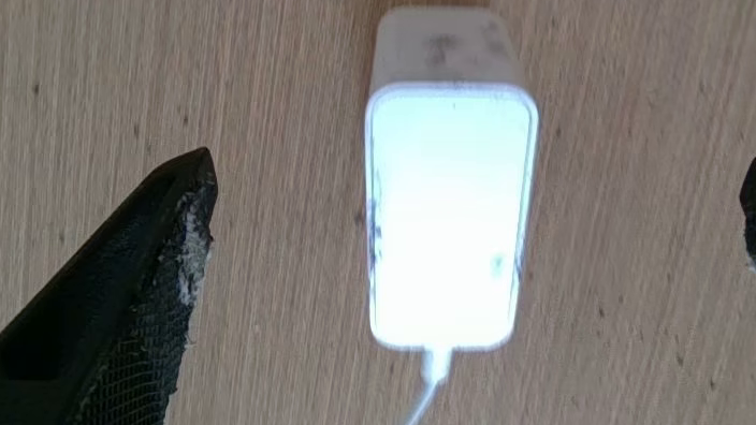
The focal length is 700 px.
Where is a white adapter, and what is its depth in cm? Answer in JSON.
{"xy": [451, 117], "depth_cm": 11.4}
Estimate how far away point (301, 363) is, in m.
0.191
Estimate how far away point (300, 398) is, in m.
0.193
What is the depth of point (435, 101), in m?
0.113
